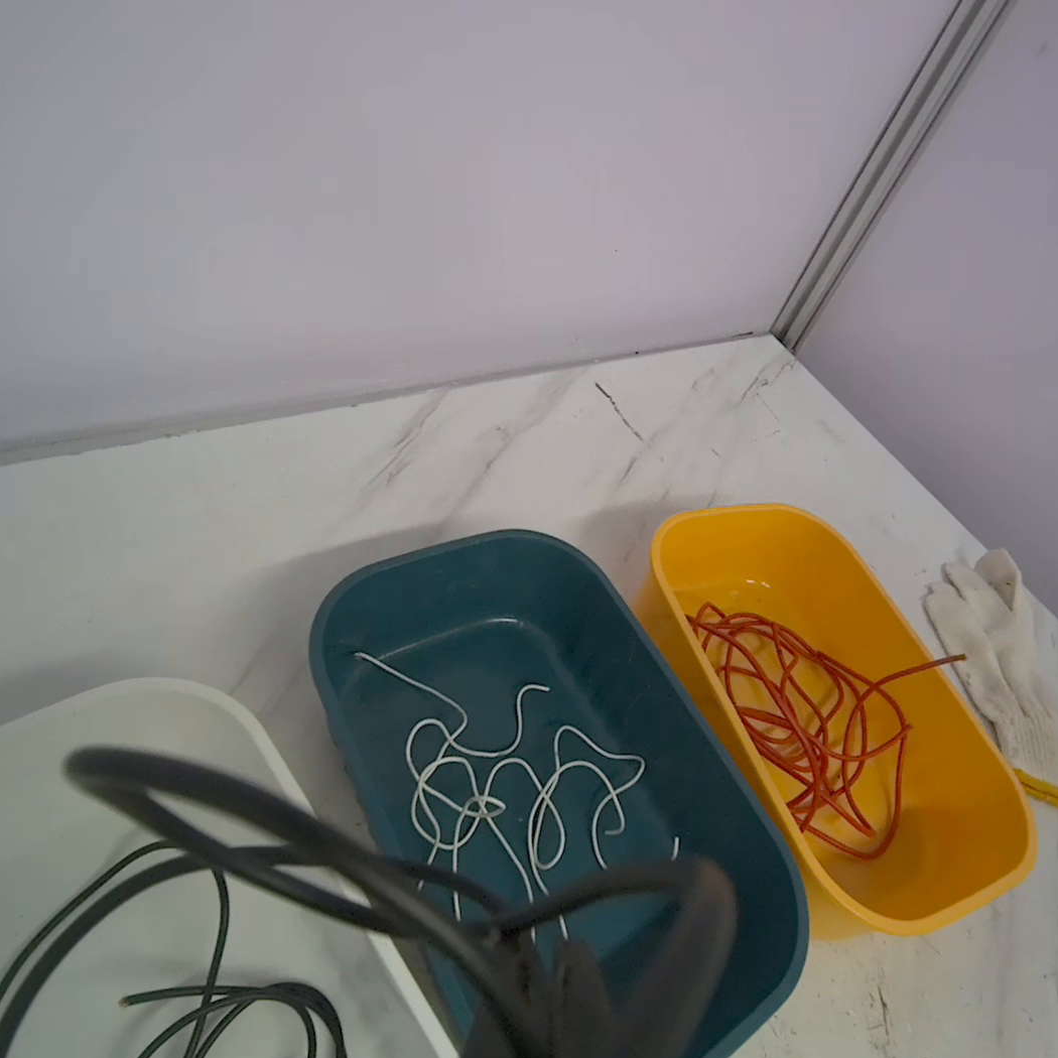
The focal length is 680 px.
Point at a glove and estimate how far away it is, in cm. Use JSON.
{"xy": [976, 602], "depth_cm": 55.9}
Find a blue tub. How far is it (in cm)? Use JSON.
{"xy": [486, 615], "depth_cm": 40.5}
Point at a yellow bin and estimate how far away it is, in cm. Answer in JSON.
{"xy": [768, 560], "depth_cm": 49.0}
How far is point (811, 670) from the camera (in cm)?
47.3
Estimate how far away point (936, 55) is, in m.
0.604
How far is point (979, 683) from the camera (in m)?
0.512
